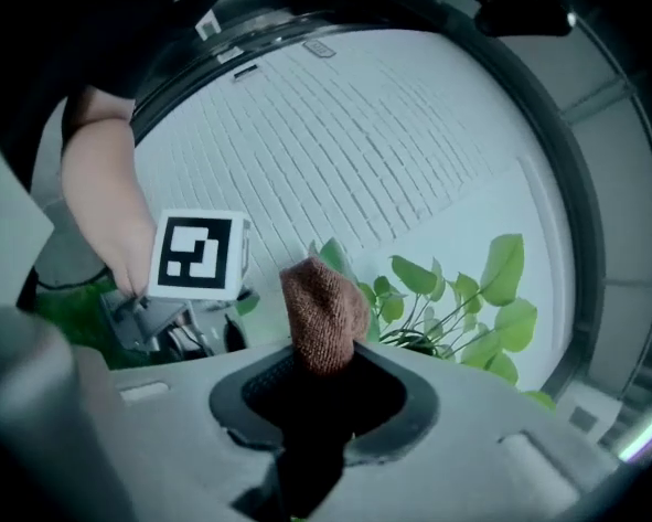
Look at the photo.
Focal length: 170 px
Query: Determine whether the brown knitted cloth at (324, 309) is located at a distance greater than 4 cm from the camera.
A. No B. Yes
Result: B. Yes
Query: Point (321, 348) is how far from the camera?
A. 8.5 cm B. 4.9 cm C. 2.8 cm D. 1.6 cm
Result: A. 8.5 cm
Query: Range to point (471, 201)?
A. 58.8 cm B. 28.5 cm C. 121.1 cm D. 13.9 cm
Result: A. 58.8 cm
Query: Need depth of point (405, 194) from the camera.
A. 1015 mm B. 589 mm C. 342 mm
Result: B. 589 mm
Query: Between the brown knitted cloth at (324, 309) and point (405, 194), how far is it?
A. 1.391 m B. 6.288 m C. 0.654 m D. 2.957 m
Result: C. 0.654 m
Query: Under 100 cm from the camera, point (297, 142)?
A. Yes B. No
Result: A. Yes
